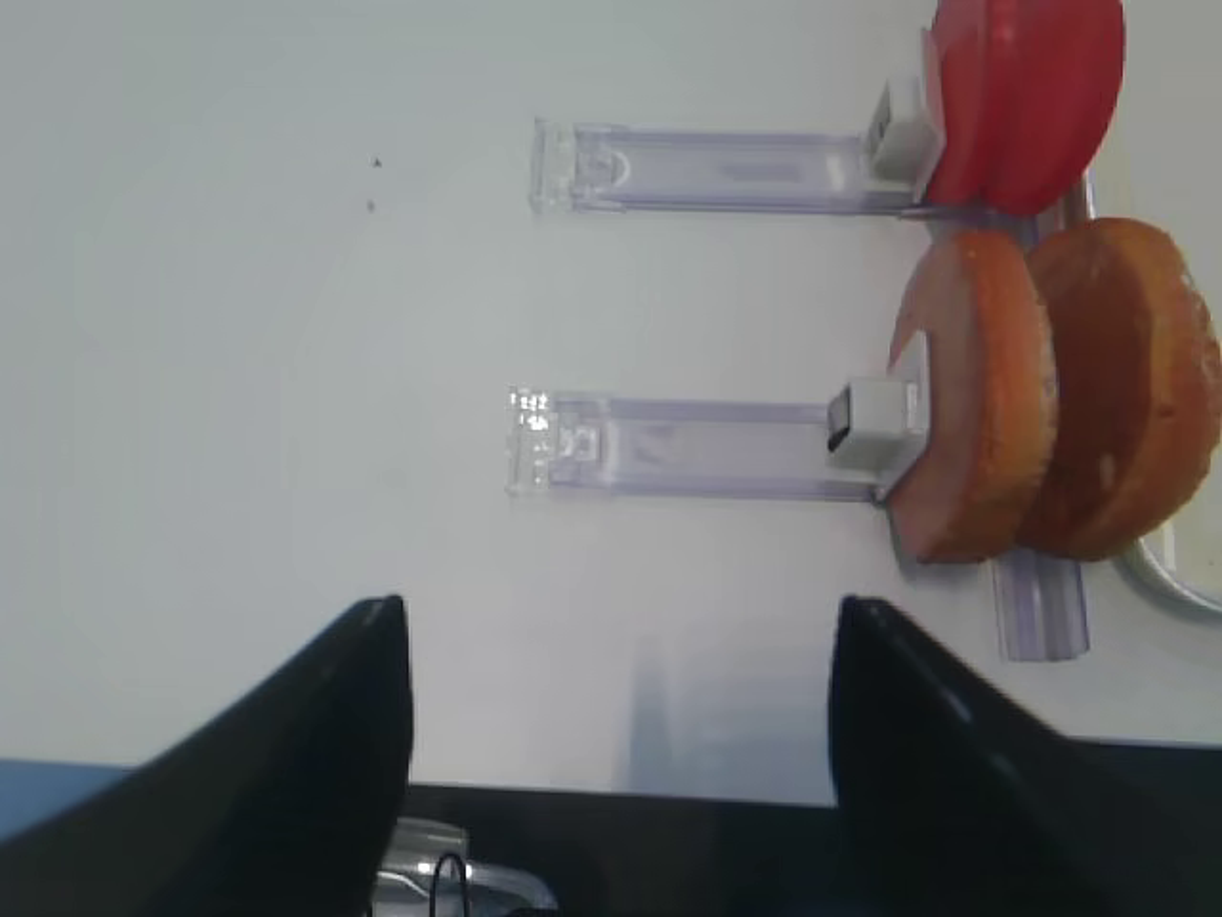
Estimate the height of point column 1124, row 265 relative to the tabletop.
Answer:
Roughly 3.6 inches
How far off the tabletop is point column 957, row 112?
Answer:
Roughly 2.1 inches
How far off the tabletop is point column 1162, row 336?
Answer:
Roughly 3.8 inches
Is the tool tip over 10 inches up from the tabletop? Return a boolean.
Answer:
False
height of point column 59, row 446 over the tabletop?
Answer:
Roughly 0.0 inches
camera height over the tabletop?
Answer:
Roughly 12.3 inches
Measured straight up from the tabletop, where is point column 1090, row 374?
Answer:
Roughly 2.9 inches
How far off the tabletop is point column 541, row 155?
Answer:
Roughly 0.0 inches
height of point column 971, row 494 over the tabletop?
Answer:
Roughly 3.2 inches
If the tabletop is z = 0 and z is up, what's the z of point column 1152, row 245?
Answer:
Roughly 3.6 inches
